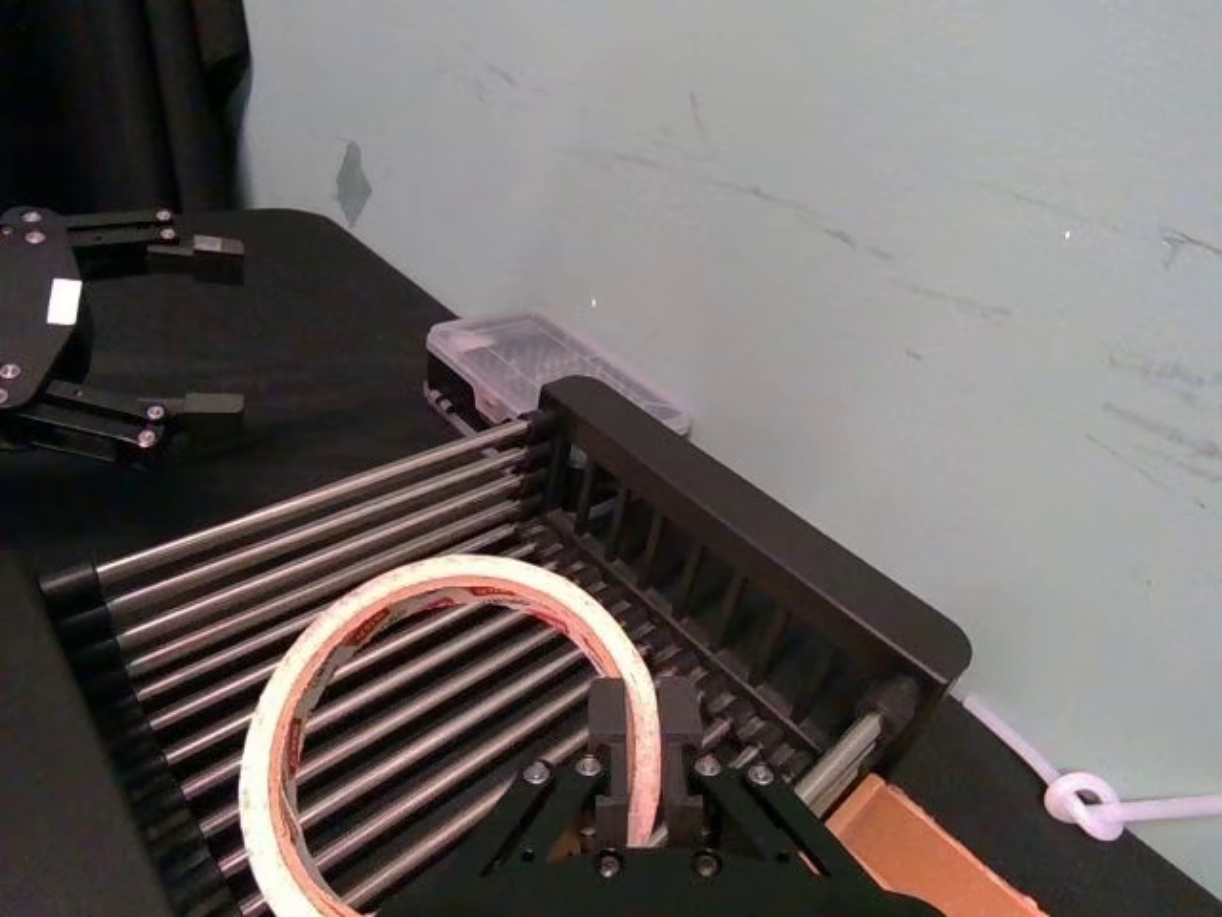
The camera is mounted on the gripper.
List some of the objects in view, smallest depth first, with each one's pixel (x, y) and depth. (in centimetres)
1. orange cardboard box: [900, 845]; 26.6 cm
2. black metal dish rack: [149, 667]; 27.1 cm
3. clear plastic box: [506, 362]; 45.4 cm

